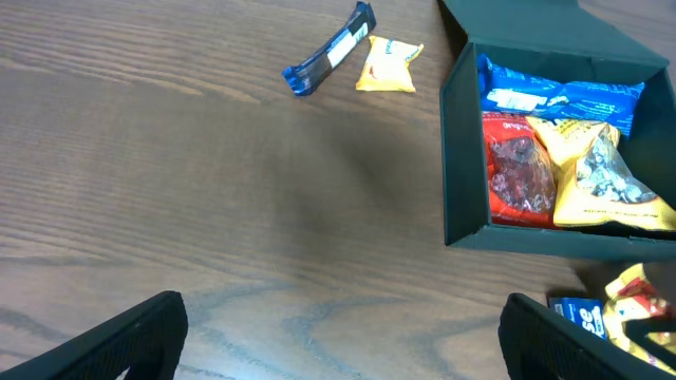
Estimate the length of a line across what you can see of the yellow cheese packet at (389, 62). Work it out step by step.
Actual size ≈ 5.3 cm
Edges: (385, 89), (394, 41)
Size in pixels = √((394 − 385)² + (89 − 41)²) = 49 px
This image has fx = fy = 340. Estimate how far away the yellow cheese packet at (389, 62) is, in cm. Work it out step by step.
Distance from the camera = focal length × actual size / size in pixels = 340 × 5.3 / 49 = 36.8 cm
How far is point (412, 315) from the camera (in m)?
0.306
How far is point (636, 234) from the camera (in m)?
0.309
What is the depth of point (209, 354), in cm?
28.2
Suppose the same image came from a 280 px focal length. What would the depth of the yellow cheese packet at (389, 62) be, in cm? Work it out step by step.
Distance from the camera = focal length × actual size / size in pixels = 280 × 5.3 / 49 = 30.3 cm
